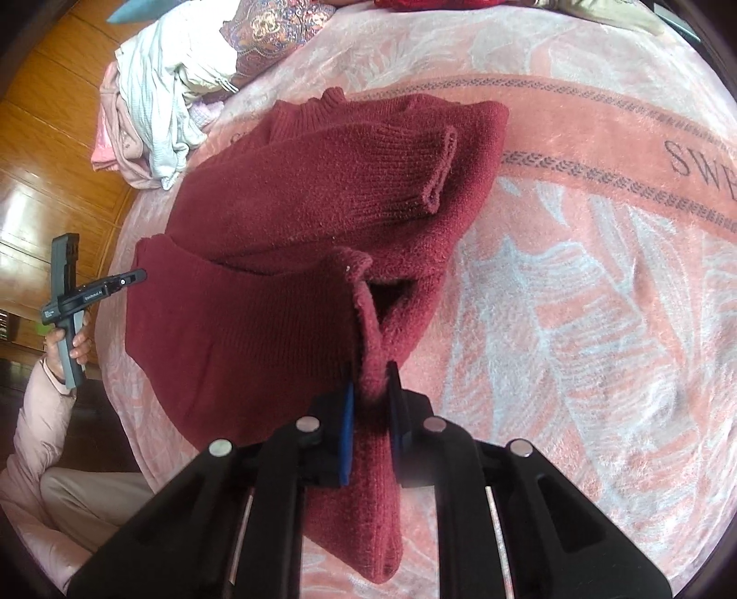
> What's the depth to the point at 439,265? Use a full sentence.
The z-distance from the camera to the point at 439,265 is 15.8 centimetres.
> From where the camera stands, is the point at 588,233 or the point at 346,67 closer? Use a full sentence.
Of the two, the point at 588,233 and the point at 346,67, the one nearest the camera is the point at 588,233.
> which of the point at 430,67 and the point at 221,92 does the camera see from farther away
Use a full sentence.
In this photo, of the point at 430,67 and the point at 221,92, the more distant one is the point at 221,92.
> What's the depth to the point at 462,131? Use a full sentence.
Judging by eye, the point at 462,131 is 16.8 centimetres from the camera.
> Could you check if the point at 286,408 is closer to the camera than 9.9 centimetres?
nope
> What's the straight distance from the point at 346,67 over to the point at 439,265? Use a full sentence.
The direct distance between the point at 346,67 and the point at 439,265 works out to 36.9 centimetres.
